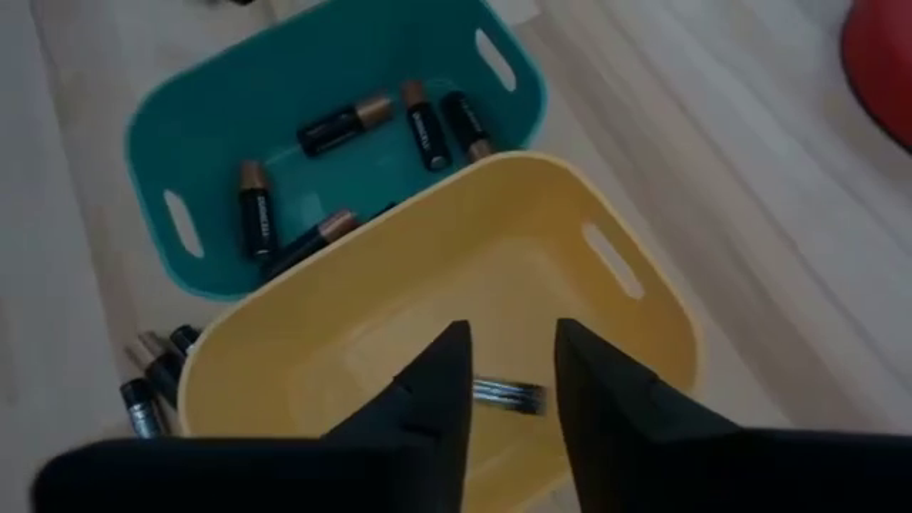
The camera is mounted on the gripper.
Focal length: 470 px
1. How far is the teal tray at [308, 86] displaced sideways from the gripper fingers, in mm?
Left: 83 millimeters
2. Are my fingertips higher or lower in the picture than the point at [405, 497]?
Higher
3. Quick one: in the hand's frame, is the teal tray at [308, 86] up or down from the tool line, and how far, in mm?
Up: 55 millimeters
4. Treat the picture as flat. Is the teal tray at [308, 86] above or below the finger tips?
Above
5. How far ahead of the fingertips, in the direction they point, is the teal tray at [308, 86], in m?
About 0.137 meters
